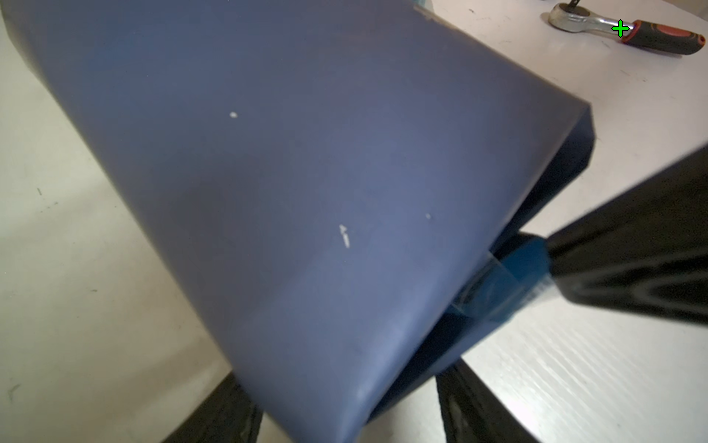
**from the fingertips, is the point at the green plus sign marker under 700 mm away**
Yes.

